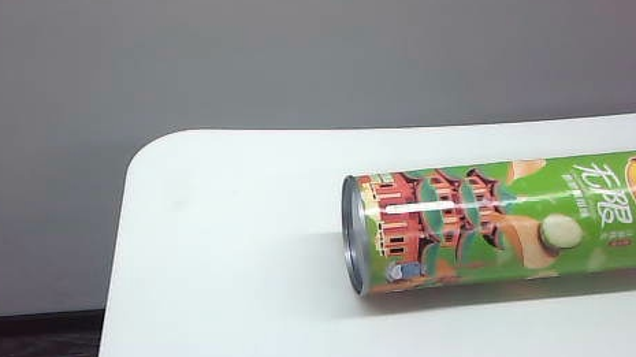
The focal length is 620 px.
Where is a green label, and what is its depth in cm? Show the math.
Pixel: (610, 211)
Opposite edges: (529, 161), (539, 276)
Size in pixels = sqrt((539 - 529)^2 + (276 - 161)^2) = 115 px
Physical size ≈ 6.2 cm
Depth = focal length * physical size / size in pixels = 620 * 6.2 / 115 = 33.4 cm
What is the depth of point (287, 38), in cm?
81.2
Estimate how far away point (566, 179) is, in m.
0.327
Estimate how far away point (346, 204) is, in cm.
35.1
